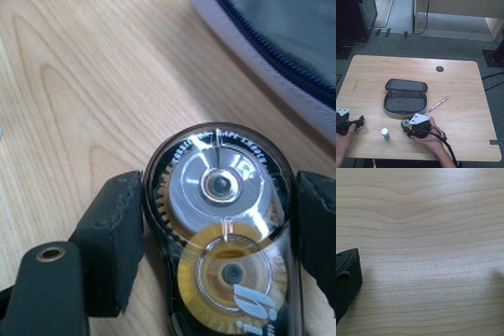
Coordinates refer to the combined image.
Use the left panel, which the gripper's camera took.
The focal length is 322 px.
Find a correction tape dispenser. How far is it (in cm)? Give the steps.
Position in the image: (224, 244)
Edges: (160, 245), (296, 234)
Span in the image = √((296 - 160)² + (245 - 234)²) = 136 px
Actual span ≈ 3.7 cm
Depth = focal length × actual span / span in the image = 322 × 3.7 / 136 = 8.8 cm
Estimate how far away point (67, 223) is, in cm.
11.3
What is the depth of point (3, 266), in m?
0.105
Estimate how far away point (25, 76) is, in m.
0.153
